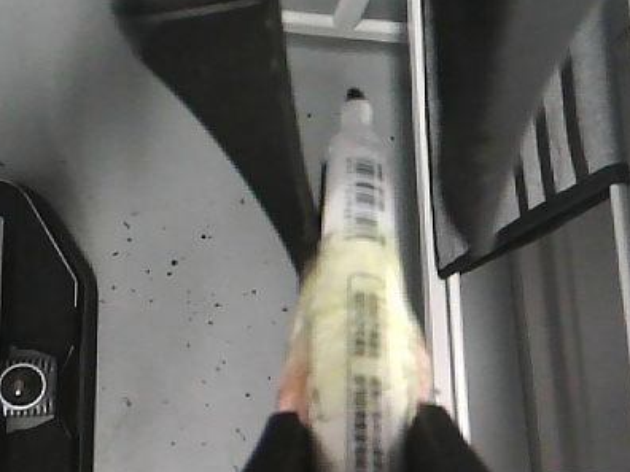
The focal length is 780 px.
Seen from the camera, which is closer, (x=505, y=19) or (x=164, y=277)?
(x=505, y=19)

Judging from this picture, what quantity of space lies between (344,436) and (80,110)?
108.5 cm

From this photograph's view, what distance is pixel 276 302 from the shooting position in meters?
1.09

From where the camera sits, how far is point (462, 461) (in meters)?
0.09

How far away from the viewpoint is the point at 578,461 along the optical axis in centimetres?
90.4

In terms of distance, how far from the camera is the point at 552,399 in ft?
3.18

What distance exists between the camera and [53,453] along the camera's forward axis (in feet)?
2.90

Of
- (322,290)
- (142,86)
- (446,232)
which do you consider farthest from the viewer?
(142,86)

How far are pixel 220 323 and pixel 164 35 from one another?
977mm

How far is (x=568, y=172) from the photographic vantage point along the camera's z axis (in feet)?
1.58

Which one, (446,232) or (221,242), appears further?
(221,242)

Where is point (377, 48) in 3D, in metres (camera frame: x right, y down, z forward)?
(0.097, -0.288, 1.201)

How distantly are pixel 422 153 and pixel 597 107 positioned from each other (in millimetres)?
303

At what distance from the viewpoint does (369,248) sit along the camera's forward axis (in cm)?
13.4

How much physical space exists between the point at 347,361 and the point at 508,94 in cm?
5.4

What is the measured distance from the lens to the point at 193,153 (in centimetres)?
113.3

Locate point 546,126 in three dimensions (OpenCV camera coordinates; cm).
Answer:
(15.3, -7.3, 51.0)

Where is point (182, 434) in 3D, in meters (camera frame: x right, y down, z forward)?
(-0.172, 0.259, 1.022)

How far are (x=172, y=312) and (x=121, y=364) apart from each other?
9.4 cm

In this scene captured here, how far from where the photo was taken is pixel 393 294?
0.13m

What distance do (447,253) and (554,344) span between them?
1.166 ft

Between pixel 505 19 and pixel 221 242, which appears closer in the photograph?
pixel 505 19

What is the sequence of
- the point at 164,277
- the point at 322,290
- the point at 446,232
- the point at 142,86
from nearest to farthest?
the point at 322,290 < the point at 446,232 < the point at 164,277 < the point at 142,86
